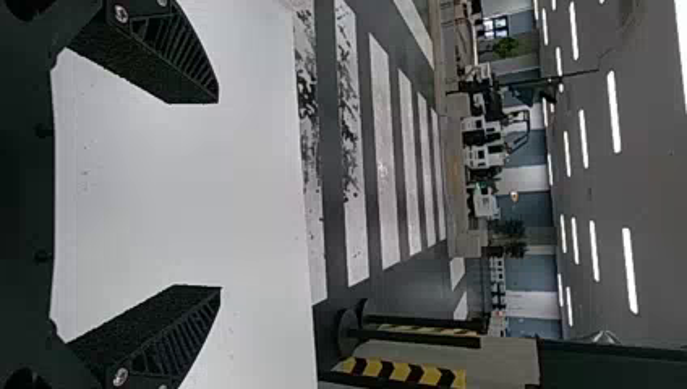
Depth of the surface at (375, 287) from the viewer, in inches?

118.6 in.

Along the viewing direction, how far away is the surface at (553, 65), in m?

The surface at (553, 65) sits about 10.251 m away.

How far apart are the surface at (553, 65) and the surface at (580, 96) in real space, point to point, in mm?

approx 3363 mm

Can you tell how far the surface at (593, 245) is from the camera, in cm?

721.6 cm or so.

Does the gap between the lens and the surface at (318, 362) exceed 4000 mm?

No.

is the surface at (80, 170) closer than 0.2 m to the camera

No.

